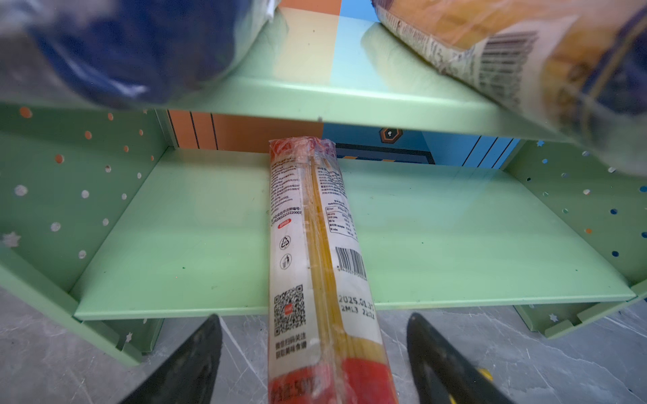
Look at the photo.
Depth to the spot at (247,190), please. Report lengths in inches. It's about 10.0 inches away.
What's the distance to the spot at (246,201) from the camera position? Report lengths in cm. It's roughly 24.2 centimeters from the lens.
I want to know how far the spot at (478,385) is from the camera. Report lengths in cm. Roughly 6.0 centimeters from the viewpoint.
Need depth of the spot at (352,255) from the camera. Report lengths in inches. The spot at (352,255) sits about 6.7 inches away.
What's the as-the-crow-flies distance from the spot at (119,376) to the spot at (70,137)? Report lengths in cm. Somewhere around 22.2 centimeters.
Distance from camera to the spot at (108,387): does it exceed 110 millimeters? Yep
